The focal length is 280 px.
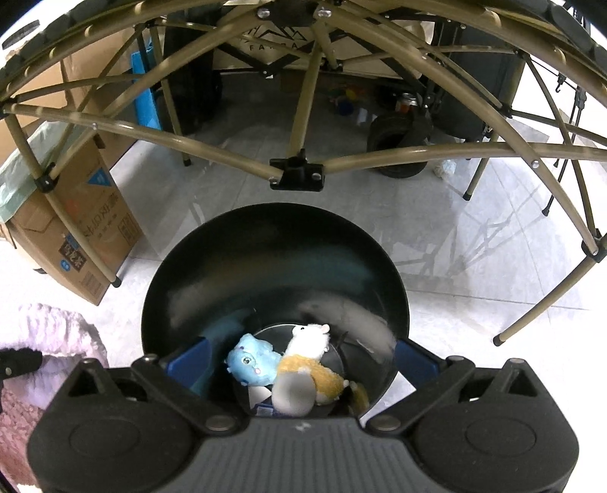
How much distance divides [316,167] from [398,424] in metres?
0.216

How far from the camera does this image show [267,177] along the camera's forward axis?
0.237 meters

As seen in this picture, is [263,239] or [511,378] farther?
[263,239]

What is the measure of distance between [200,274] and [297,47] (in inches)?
23.93

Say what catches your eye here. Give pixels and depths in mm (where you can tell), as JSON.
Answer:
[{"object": "wheeled cart", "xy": [398, 144]}, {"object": "blue plush toy", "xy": [252, 364], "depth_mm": 404}, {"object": "white-and-yellow plush toy", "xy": [309, 352], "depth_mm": 418}, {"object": "lilac cloth", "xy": [57, 334]}]

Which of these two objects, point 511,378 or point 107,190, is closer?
point 511,378

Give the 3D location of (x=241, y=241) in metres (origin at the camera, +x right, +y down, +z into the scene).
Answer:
(-0.067, -0.034, 0.295)

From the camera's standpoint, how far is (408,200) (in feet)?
2.183

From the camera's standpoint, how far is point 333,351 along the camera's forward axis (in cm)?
45.6

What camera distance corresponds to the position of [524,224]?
2.118ft

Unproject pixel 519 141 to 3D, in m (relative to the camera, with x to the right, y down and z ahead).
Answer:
(0.166, -0.102, 0.152)

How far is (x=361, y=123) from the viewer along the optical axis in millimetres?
879

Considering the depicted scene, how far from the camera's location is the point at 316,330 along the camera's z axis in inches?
17.12

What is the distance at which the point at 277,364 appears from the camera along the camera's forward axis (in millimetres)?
415

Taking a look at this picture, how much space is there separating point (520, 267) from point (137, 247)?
3.104 feet

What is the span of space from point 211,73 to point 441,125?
0.684 meters

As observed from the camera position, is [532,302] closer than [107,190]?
No

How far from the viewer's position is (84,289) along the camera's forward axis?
0.450 meters
